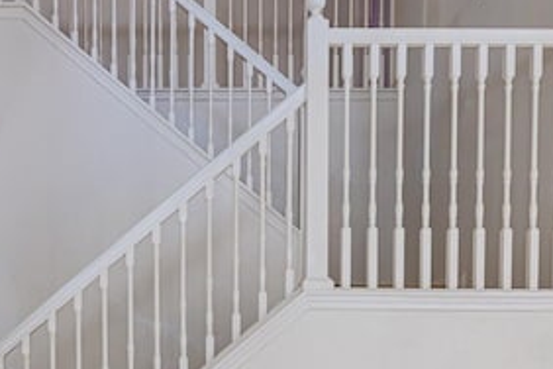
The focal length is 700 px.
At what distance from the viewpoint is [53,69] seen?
144 inches

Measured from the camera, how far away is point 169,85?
4.38 meters

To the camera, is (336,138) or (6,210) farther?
(336,138)

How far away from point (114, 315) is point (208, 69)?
1418 millimetres

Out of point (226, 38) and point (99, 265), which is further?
point (226, 38)

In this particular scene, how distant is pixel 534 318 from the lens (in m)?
2.63

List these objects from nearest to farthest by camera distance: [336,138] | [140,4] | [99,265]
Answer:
1. [99,265]
2. [336,138]
3. [140,4]

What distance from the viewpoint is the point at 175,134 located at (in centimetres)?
374

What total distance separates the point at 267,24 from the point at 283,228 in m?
2.36

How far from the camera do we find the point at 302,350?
101 inches

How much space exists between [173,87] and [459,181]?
5.43 ft

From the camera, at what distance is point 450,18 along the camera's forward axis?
431 cm

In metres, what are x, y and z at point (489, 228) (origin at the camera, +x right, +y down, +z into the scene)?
(1.06, 0.23, 3.62)

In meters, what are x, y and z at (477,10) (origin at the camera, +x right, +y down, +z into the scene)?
(1.06, -0.91, 3.94)

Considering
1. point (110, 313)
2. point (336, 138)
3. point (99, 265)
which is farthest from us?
point (336, 138)

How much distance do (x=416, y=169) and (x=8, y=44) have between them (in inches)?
96.6

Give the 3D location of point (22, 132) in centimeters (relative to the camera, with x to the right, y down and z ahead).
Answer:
(-133, -27, 360)

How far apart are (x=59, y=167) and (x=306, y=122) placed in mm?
1570

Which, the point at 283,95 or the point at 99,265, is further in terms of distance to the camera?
the point at 283,95

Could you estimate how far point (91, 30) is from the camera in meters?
4.85

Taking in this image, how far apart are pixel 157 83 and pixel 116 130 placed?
77 centimetres

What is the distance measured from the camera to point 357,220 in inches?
161

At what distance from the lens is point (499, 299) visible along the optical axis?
2623mm
